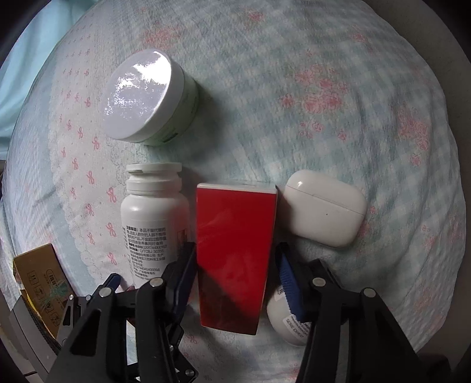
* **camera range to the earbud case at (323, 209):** 10 centimeters
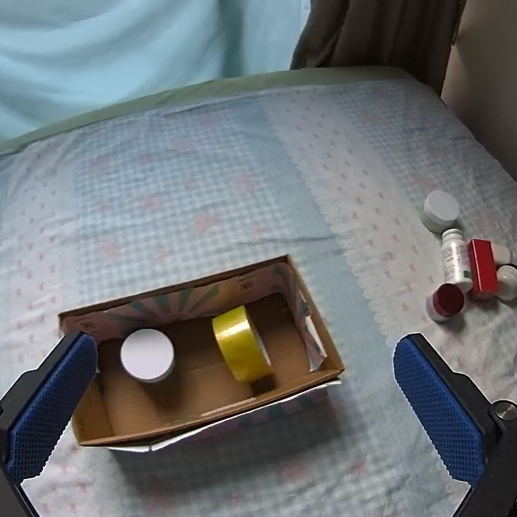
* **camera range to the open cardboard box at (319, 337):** 40 centimeters
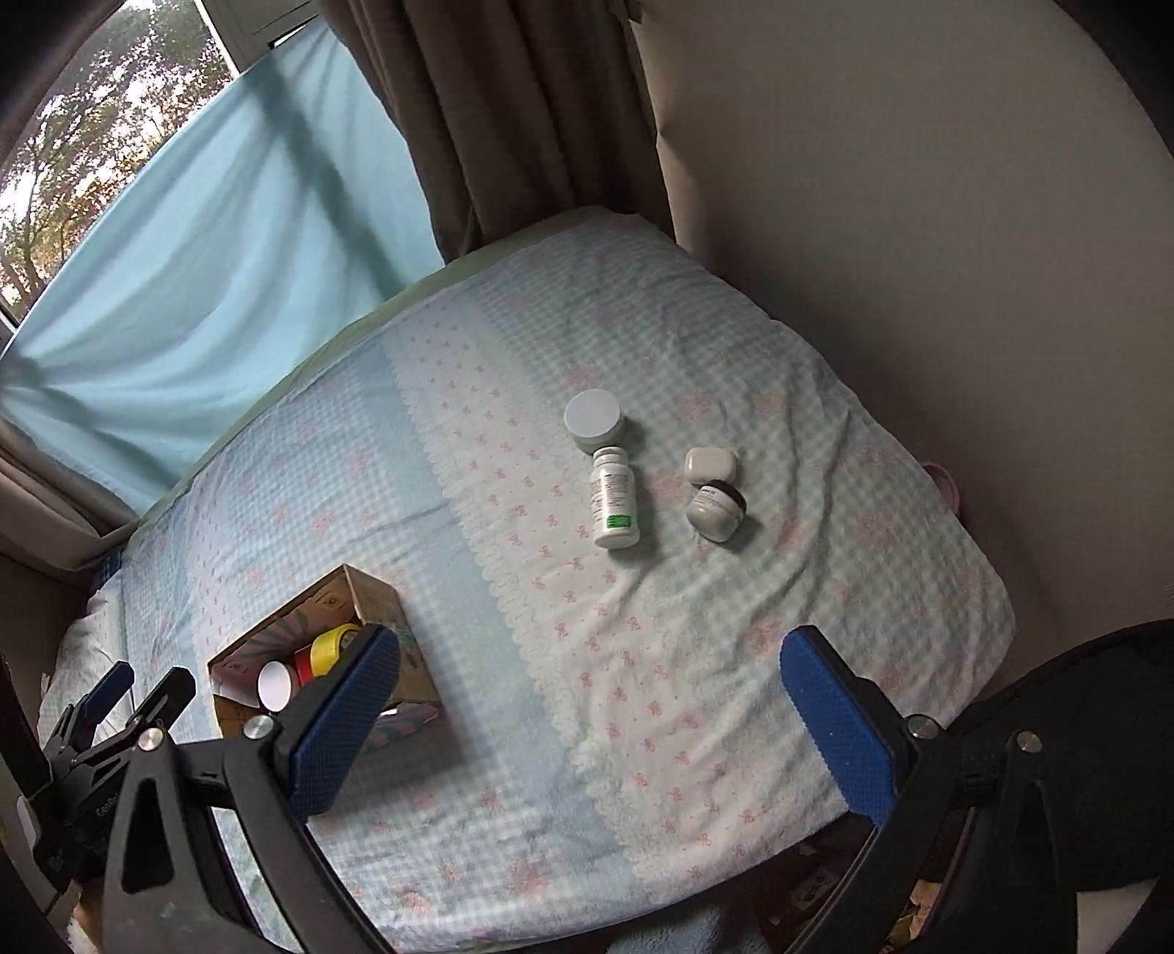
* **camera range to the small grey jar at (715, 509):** 44 centimeters
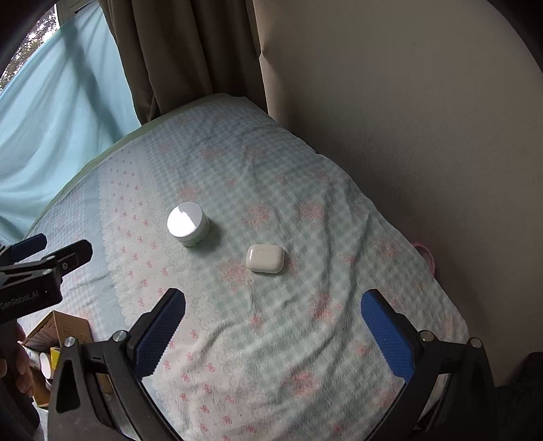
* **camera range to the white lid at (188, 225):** 32 centimeters
